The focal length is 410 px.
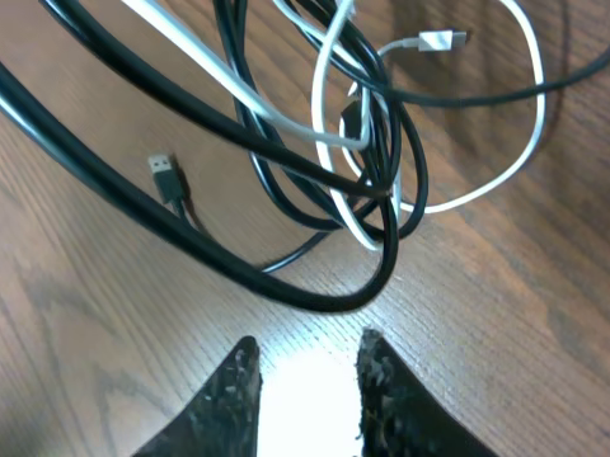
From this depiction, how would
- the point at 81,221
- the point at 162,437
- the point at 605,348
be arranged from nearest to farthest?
the point at 162,437
the point at 605,348
the point at 81,221

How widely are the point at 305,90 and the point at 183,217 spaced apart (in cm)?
11.2

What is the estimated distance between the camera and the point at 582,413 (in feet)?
0.600

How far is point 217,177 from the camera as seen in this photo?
0.864ft

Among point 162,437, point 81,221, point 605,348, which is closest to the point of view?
point 162,437

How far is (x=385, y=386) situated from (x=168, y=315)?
0.227m

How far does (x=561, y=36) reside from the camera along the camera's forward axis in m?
0.198

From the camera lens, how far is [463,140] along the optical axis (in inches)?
8.30

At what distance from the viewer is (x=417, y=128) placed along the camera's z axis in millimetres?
220

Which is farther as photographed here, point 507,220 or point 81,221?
point 81,221

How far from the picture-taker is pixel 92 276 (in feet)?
0.972

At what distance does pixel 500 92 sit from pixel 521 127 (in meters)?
0.021

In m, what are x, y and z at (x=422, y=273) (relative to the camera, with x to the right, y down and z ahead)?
(0.060, 0.023, 0.213)

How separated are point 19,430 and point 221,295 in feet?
0.690

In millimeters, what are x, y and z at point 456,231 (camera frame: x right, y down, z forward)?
(76, 2, 208)

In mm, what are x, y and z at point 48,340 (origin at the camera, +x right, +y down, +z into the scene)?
(-194, 85, 307)

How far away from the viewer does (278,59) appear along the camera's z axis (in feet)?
0.834

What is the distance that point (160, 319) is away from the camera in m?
0.271

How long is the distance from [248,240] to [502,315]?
0.471ft

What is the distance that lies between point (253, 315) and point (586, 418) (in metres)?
0.170

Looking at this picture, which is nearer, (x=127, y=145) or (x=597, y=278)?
(x=597, y=278)

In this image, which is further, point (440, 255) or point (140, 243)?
point (140, 243)

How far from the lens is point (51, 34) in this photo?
1.103 ft
